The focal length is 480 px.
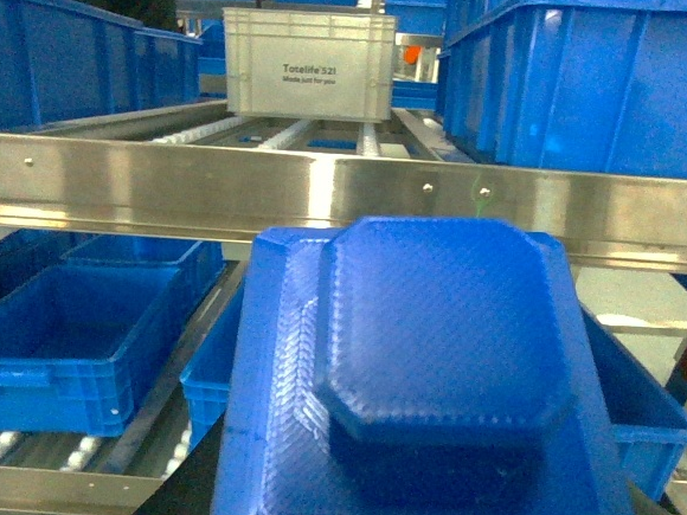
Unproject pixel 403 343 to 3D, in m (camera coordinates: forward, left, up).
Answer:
(0.063, -0.008, -0.012)

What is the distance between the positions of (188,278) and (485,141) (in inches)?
35.19

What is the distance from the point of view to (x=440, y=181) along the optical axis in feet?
1.56

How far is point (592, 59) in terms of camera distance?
440mm

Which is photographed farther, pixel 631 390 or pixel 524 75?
pixel 631 390

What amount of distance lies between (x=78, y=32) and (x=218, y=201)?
442 millimetres

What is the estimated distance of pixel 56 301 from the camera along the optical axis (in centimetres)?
114.3

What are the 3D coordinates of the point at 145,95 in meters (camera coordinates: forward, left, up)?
(1.001, 0.409, 0.336)

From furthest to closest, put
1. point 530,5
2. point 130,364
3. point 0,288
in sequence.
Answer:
point 0,288 → point 130,364 → point 530,5

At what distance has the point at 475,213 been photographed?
487mm

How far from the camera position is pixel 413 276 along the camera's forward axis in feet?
0.22

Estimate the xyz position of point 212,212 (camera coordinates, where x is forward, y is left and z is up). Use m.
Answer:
(0.497, 0.135, 0.046)

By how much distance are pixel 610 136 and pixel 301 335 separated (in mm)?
489

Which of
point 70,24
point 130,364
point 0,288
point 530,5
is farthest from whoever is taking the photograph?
point 0,288

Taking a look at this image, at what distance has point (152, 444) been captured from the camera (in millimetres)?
848

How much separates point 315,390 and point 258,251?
0.089 ft

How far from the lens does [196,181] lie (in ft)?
1.59

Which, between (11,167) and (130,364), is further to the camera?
(130,364)

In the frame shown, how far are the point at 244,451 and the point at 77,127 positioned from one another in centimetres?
64.8

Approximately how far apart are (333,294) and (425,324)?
0.53 inches

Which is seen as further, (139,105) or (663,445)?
(139,105)

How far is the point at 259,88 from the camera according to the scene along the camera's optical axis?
3.581 ft

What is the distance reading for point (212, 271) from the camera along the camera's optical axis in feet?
4.75
